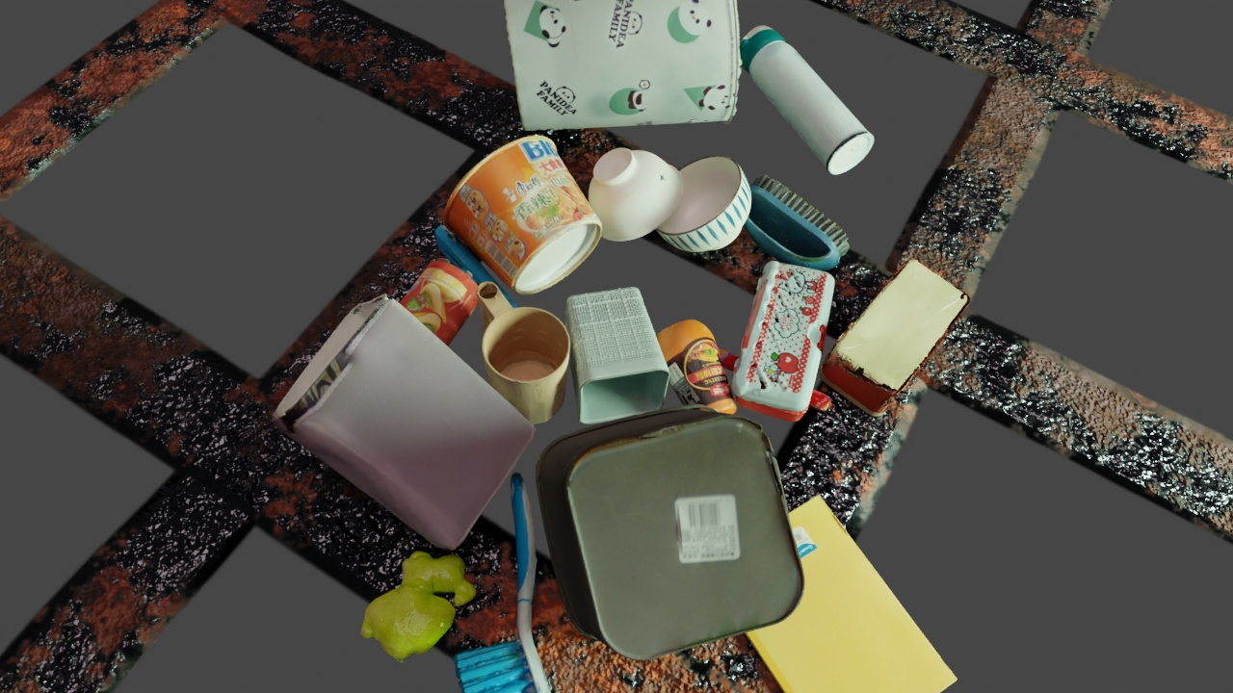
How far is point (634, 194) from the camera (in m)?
0.970
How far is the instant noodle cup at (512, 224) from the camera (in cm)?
95.6
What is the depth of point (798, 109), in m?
1.089
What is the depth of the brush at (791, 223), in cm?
102.2
